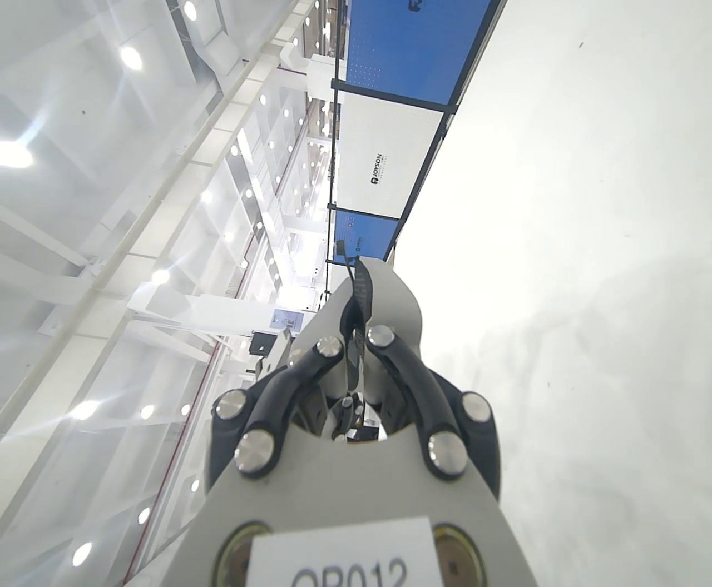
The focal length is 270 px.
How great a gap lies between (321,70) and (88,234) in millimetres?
5228

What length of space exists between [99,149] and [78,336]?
2300 millimetres

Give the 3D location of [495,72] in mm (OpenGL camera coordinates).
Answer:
(166, 258, -307)

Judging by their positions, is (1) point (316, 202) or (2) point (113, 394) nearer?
(2) point (113, 394)

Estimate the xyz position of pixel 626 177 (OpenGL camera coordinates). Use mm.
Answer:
(142, 56, -133)

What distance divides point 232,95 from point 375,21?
4.315m

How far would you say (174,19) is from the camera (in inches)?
143.28

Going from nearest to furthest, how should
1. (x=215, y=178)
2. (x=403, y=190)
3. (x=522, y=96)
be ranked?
(x=522, y=96)
(x=403, y=190)
(x=215, y=178)

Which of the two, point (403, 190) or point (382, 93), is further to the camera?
point (403, 190)

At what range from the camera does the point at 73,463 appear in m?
2.926

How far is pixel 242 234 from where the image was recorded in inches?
224.33

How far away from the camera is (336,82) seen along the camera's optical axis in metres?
2.105

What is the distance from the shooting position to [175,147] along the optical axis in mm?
4028

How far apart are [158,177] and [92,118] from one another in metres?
0.996

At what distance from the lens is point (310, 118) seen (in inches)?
238.16

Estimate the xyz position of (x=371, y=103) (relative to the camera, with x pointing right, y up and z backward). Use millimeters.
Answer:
(104, 1576, -2201)

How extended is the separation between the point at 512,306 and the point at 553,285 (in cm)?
4.1

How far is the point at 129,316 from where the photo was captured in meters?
3.260

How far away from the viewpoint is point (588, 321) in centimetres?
14.0

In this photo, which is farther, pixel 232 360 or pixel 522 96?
pixel 232 360

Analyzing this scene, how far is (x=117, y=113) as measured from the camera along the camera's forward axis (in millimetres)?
3132

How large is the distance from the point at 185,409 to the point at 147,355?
4.907 ft

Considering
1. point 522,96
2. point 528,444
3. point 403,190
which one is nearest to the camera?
point 528,444
